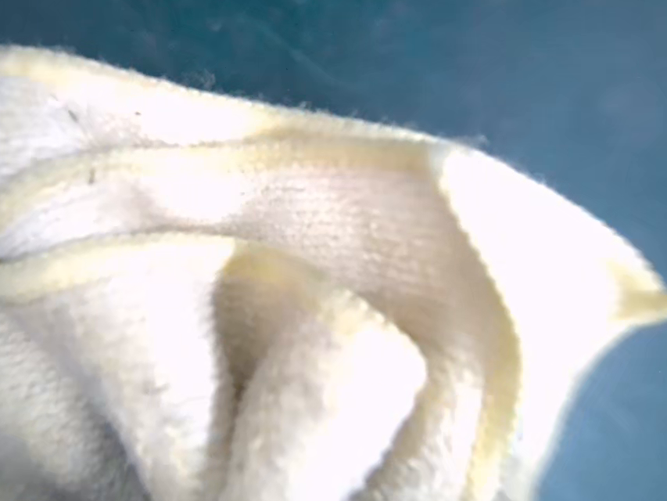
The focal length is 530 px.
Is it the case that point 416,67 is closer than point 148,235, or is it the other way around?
point 148,235

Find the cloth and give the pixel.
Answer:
(292, 286)

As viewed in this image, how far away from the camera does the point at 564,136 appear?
0.397 ft

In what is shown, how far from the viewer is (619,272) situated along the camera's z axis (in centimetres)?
12.1

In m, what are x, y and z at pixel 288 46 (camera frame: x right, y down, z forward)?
(-0.010, -0.038, 0.105)

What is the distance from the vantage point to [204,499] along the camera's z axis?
0.071m

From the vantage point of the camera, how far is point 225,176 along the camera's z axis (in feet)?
0.274

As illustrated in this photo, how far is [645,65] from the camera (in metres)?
0.126

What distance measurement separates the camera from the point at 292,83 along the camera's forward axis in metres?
0.105

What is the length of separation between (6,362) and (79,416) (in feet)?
0.049

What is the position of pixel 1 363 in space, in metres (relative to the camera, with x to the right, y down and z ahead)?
(-0.054, 0.017, 0.077)

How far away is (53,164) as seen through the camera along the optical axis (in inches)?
3.00

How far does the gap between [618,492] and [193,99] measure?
0.373 ft

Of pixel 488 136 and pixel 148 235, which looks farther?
pixel 488 136

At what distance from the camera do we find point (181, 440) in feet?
0.234

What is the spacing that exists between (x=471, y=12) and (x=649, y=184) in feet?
0.165

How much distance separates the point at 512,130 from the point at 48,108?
9.1cm
